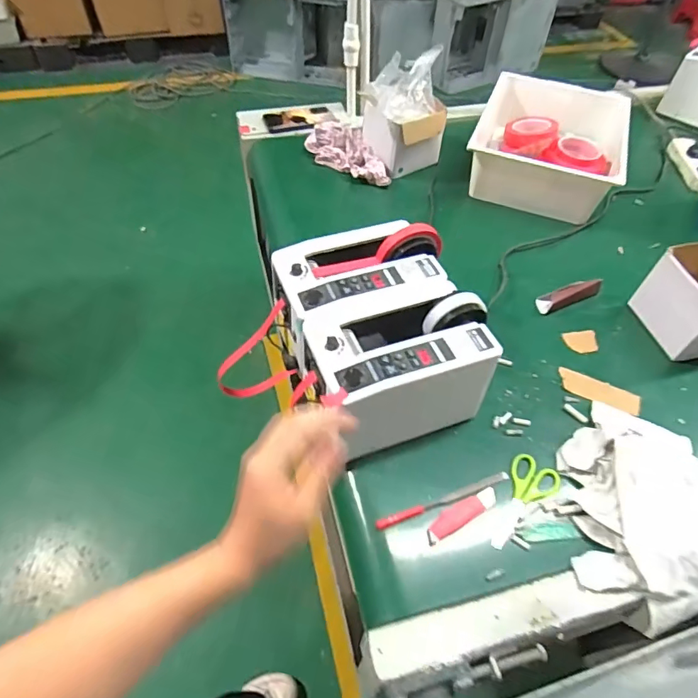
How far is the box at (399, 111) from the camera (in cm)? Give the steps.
Edges: (397, 51), (405, 176)
Actual size ~ 25.3 cm
Size in the image = sqrt((405 - 397)**2 + (176 - 51)**2) = 125 px
Focal length ~ 490 px
Depth = focal length * actual size / size in the image = 490 * 25.3 / 125 = 99.2 cm
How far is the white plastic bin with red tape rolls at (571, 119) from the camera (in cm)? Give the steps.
Edges: (466, 143), (626, 173)
Actual size ~ 34.1 cm
Size in the image = sqrt((626 - 466)**2 + (173 - 143)**2) = 163 px
Depth = focal length * actual size / size in the image = 490 * 34.1 / 163 = 102.5 cm
